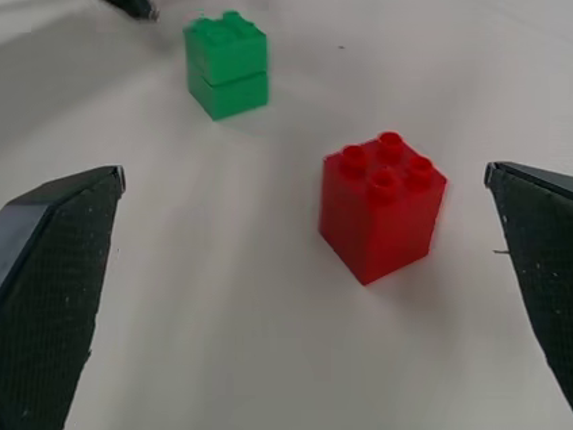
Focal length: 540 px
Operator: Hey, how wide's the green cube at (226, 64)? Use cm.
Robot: 4.2 cm
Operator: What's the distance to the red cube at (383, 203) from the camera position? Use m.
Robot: 0.168 m
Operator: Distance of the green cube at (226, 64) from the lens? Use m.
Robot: 0.251 m
